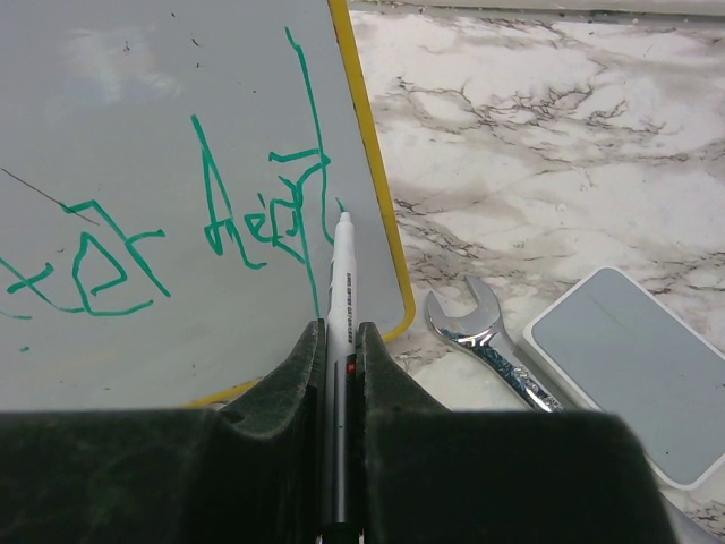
Operator: From this vantage point, how far off is point (22, 168)? Report lengths in cm. Reply in plain English.
Robot: The depth is 14.9 cm.
Operator: For this image, determine the depth of point (39, 346). Report lengths in cm. Reply in plain English.
Robot: Depth: 20.0 cm.
Operator: Need to know how much deeper point (338, 90) is than point (372, 406). Report lengths in cm. Reply in plain English.
Robot: My estimate is 7.5 cm.
Operator: Checking: how far is point (175, 115) from point (39, 346)? Report lengths in cm. Reply in plain English.
Robot: Somewhere around 13.1 cm.
Operator: What's the depth to point (139, 211)? Report lengths in cm. Reply in plain English.
Robot: Around 16.9 cm.
Operator: Point (175, 115) is how far from the camera? Report lengths in cm. Reply in plain English.
Robot: Maybe 14.9 cm.
Operator: Next, the distance between point (372, 406) and point (338, 90). Report lengths in cm. Reply in plain English.
Robot: About 11.7 cm apart.
Operator: What depth would a depth sensor at the camera report for point (135, 444)? Report lengths in cm. Reply in plain English.
Robot: Somewhere near 3.3 cm.
